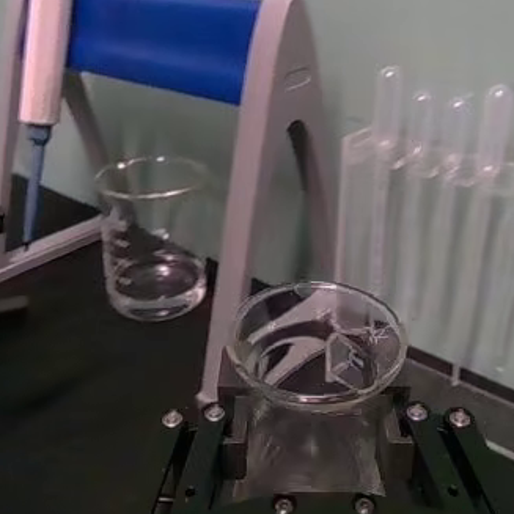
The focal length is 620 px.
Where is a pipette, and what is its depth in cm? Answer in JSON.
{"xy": [51, 5], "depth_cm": 47.0}
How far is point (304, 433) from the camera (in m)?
0.14
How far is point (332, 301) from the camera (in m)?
0.17
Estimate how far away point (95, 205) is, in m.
0.73
